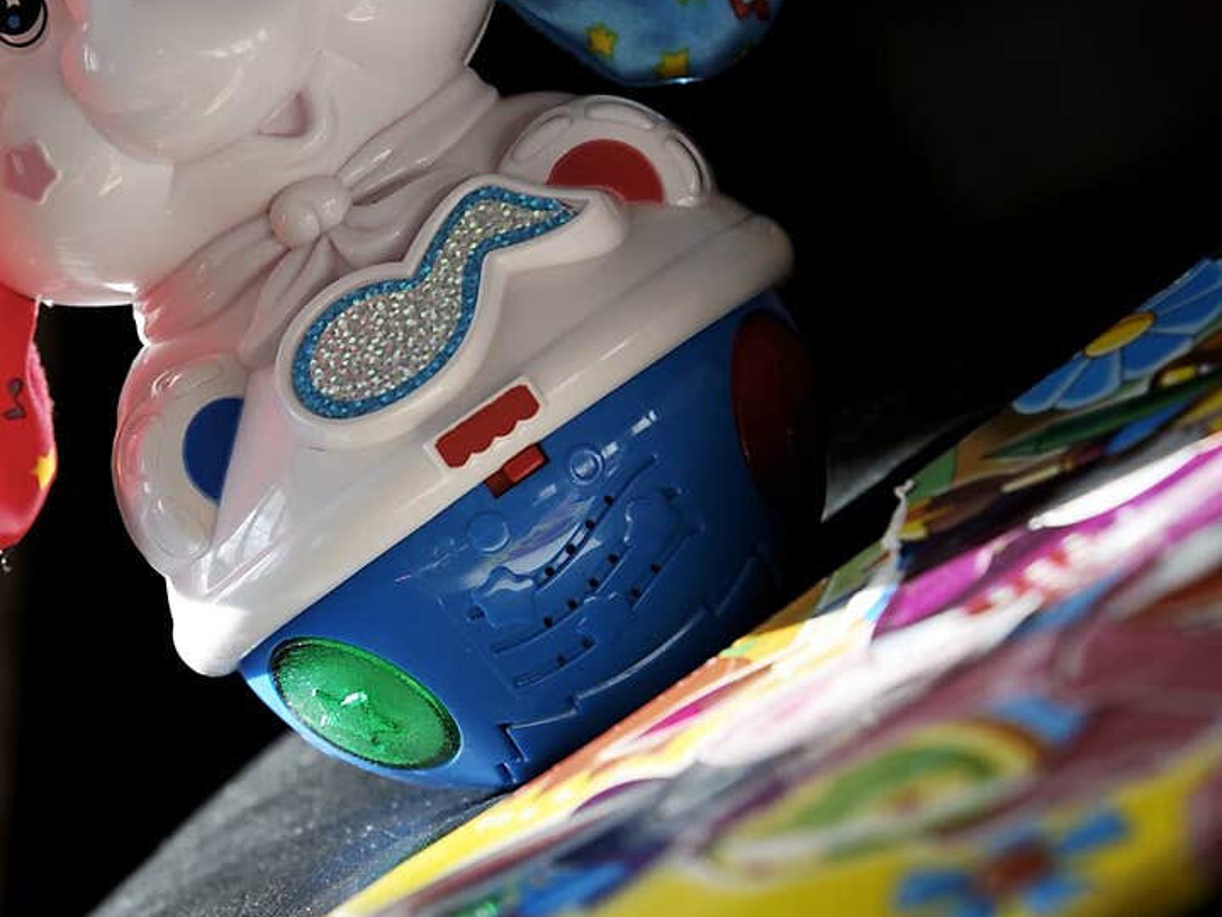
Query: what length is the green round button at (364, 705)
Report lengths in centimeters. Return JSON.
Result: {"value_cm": 3.9}
